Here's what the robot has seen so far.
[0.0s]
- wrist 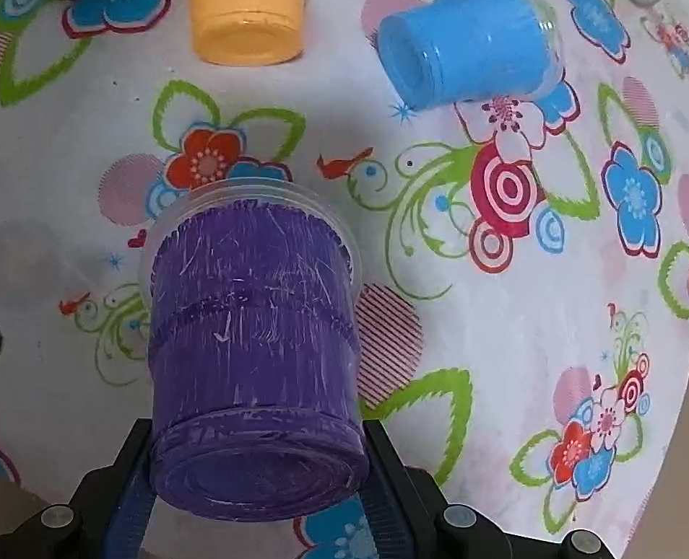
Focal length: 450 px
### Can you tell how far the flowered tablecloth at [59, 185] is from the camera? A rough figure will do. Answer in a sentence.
The flowered tablecloth at [59, 185] sits about 0.18 metres away.

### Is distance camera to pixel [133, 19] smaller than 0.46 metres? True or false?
True

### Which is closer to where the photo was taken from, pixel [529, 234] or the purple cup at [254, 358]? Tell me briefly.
The purple cup at [254, 358], I think.

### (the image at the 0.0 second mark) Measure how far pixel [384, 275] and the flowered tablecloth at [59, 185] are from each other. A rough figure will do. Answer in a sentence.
They're about 0.17 metres apart.

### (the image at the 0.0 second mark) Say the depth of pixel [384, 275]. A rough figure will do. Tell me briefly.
Estimated at 0.22 metres.

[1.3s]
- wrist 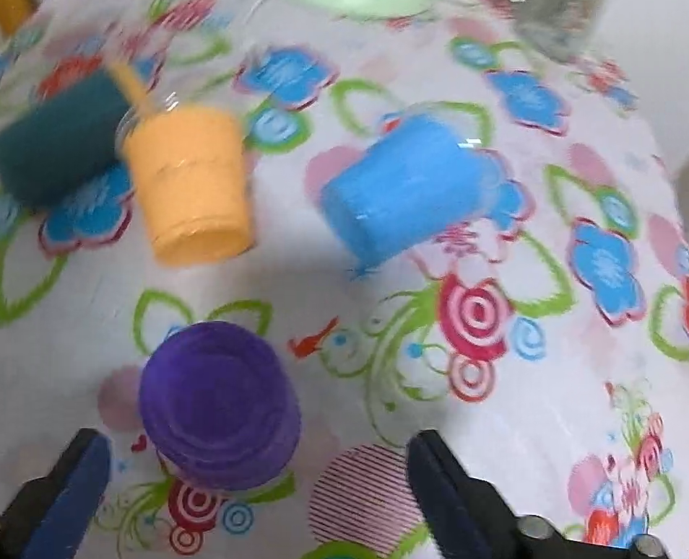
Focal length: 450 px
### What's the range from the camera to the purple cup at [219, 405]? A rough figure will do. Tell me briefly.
Estimated at 0.14 metres.

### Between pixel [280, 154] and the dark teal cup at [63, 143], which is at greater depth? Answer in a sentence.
The more distant is pixel [280, 154].

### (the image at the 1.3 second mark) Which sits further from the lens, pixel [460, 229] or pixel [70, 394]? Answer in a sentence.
That would be pixel [460, 229].

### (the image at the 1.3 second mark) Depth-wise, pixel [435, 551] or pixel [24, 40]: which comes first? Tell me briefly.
pixel [435, 551]

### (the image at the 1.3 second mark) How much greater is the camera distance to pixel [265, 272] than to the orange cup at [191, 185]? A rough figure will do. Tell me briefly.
0.04 metres farther.

